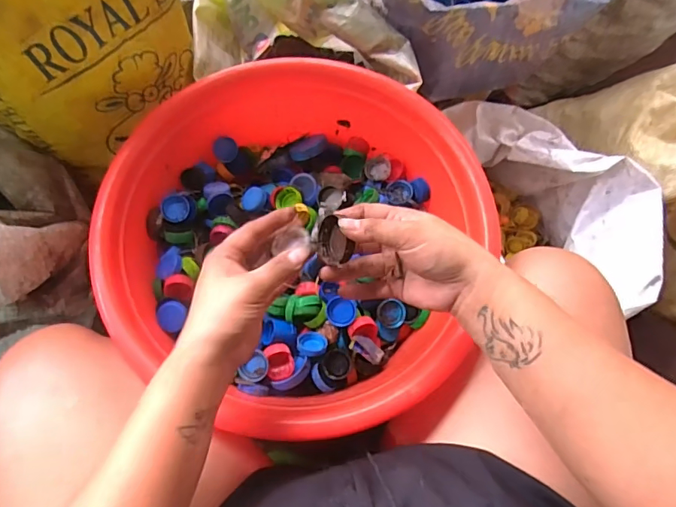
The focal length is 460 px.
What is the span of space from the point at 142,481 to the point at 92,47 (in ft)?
1.386

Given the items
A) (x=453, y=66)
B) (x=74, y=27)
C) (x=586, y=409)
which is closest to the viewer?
(x=586, y=409)

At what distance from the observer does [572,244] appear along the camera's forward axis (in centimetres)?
68.8

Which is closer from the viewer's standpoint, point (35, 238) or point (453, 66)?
point (35, 238)

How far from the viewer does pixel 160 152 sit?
487 millimetres

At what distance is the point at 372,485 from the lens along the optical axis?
0.341m

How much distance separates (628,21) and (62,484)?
1006 mm

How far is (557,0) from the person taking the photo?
60.1 cm

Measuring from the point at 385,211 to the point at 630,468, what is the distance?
23.0 centimetres

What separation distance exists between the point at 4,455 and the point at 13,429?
22mm

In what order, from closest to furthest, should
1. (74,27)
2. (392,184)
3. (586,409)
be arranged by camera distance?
(586,409)
(74,27)
(392,184)

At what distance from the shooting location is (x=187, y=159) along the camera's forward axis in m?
0.534

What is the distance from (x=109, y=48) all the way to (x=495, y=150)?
550 mm

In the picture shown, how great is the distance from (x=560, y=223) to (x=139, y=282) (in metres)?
0.645

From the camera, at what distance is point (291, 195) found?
1.730ft

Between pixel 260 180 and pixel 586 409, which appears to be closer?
pixel 586 409

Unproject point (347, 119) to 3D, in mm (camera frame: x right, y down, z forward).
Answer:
(10, -163, 567)

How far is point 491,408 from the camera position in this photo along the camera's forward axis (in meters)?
0.420

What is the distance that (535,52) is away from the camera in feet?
2.197

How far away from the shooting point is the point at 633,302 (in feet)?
2.044

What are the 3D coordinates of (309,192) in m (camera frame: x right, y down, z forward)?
(-0.035, -0.073, 0.558)

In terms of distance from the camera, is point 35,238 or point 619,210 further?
point 619,210

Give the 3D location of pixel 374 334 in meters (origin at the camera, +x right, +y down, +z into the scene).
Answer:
(0.038, 0.086, 0.497)
